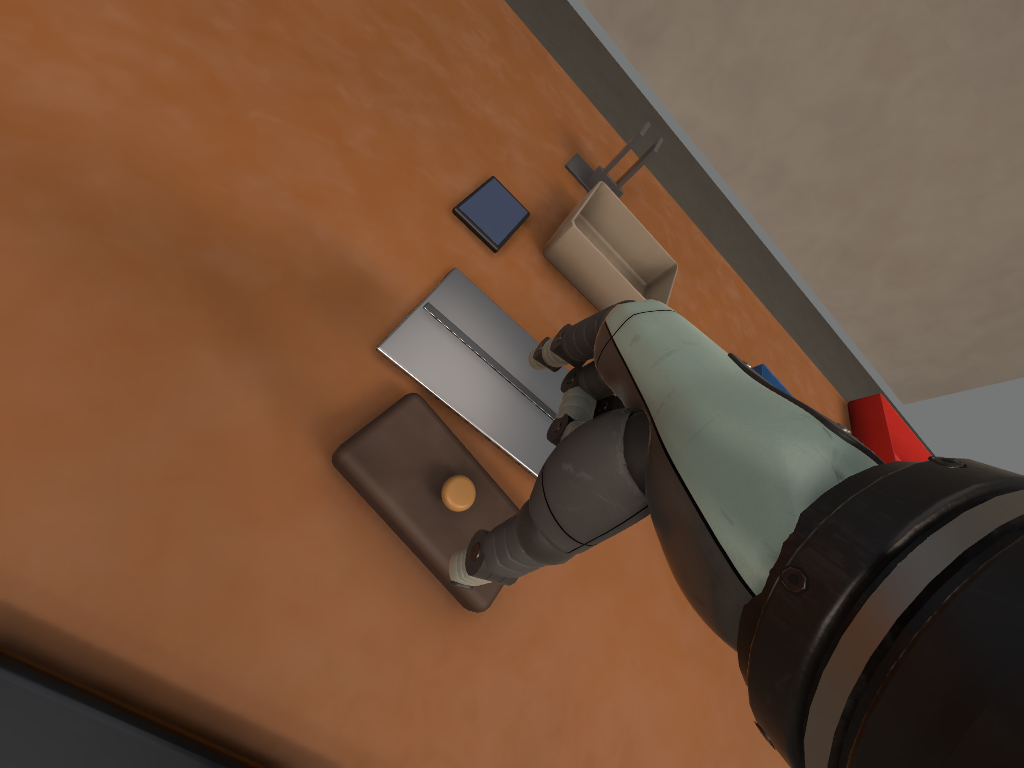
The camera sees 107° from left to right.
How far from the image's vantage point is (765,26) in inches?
121.65

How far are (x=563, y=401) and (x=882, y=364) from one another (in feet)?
20.348

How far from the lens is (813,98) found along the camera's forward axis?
10.693 ft

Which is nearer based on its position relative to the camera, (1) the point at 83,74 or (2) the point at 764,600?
(2) the point at 764,600

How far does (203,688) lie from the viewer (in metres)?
0.181

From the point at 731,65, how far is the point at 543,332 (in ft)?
14.508

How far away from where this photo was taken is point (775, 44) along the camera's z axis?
3.135 meters

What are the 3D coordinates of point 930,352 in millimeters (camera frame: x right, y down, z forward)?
(4661, -351, 4246)

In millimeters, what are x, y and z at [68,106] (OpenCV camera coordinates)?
(-272, -170, 233)

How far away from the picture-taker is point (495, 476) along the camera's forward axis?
30.5 centimetres

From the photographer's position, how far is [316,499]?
0.233m

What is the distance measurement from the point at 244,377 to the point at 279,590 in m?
0.125

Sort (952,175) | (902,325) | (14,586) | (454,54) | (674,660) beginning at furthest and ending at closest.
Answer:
(902,325) > (952,175) > (454,54) > (674,660) > (14,586)

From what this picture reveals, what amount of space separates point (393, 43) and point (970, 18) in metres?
4.590

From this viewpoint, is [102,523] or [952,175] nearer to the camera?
[102,523]

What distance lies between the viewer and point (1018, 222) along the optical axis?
3.268 metres

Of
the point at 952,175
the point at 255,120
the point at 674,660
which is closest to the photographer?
the point at 255,120

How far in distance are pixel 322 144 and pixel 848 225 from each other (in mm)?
5079

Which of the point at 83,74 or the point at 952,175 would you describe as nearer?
the point at 83,74

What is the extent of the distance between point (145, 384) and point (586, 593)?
0.330 metres

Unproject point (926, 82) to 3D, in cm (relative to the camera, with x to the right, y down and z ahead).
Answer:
(320.8, -233.4, 295.0)

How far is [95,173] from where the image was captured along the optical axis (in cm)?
22.9

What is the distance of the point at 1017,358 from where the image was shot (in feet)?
12.958
